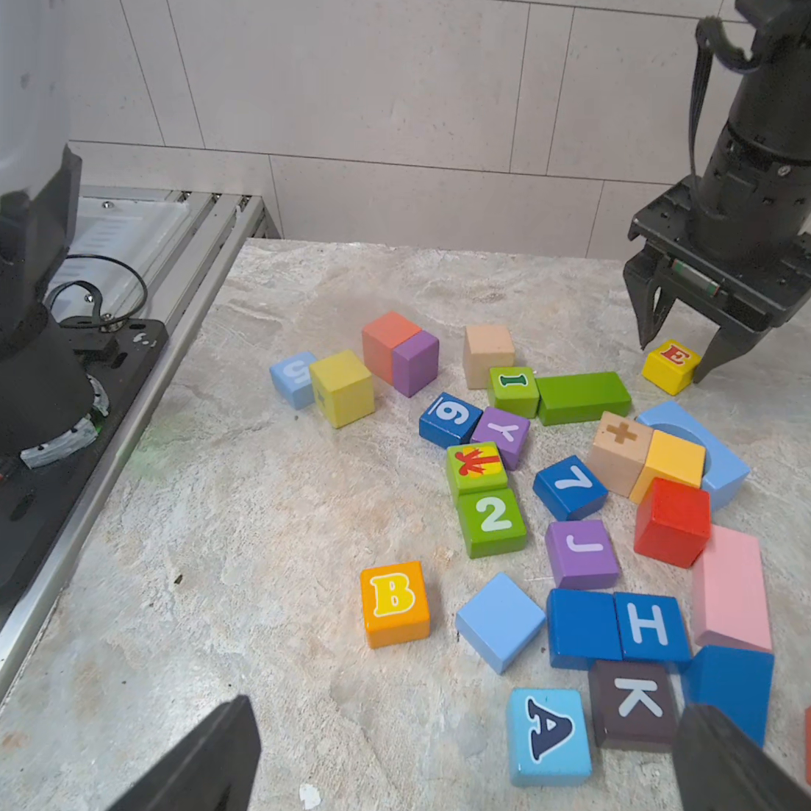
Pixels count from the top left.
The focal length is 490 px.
A card covers exactly one half of the image, right or left. Which half must it be if the green block at pixel (579, 396) is hidden? Right
A robot reported the green block at pixel (579, 396) as the more distant object compared with the blue block at pixel (550, 749). Was that report accurate? Yes
If the robot turned its wrist camera as little as possible so that the blue block at pixel (550, 749) just slipped out of view, would it turn right or left? Left
